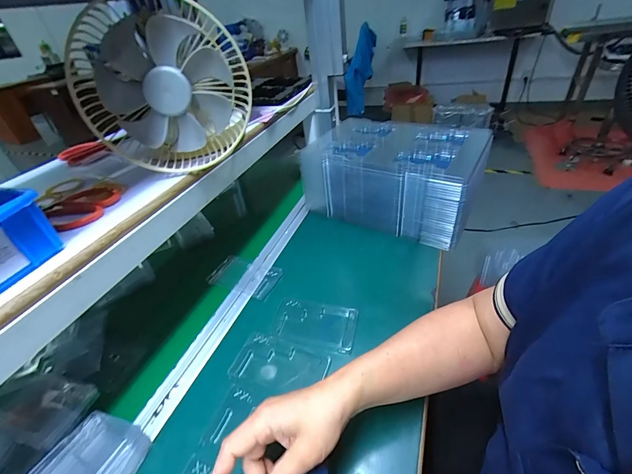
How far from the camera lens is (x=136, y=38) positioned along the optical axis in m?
0.355

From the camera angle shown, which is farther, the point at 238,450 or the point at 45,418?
the point at 45,418

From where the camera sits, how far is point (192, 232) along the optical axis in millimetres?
680

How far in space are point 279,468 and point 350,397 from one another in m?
0.085

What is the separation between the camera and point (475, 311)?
1.238 ft

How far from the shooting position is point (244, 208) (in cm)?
100.7

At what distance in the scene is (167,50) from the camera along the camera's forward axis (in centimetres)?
35.0

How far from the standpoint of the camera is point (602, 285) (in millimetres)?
225

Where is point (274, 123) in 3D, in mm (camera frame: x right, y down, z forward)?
(-84, -226, 606)

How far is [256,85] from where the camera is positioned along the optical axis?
756mm

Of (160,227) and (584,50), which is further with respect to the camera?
(584,50)

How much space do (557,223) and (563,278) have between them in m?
0.840

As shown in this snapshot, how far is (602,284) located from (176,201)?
0.434 meters

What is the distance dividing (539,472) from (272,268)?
44.4 centimetres

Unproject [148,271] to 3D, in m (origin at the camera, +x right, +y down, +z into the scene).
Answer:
(-0.329, 0.067, 0.594)

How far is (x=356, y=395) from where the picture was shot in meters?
0.299

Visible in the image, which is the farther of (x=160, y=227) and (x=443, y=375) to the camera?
(x=160, y=227)

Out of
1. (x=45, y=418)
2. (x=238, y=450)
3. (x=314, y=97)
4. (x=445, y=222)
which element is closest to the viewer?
(x=238, y=450)

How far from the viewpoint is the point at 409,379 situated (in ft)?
1.078

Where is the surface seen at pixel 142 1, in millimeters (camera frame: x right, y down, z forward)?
(-195, -263, 335)

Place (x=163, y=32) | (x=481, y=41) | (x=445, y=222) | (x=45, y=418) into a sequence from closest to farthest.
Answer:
(x=163, y=32), (x=45, y=418), (x=445, y=222), (x=481, y=41)

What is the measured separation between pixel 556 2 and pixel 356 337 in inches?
102.94

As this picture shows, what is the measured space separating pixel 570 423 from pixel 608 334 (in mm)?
71
